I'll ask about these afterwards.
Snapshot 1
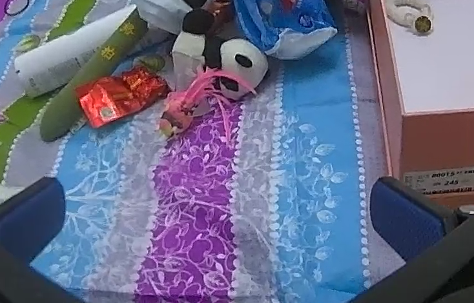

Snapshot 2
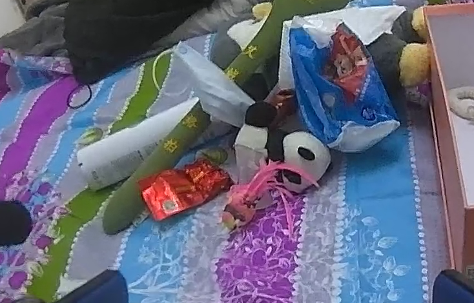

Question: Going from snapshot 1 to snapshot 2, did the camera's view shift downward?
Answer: no

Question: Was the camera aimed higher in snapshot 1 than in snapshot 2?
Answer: no

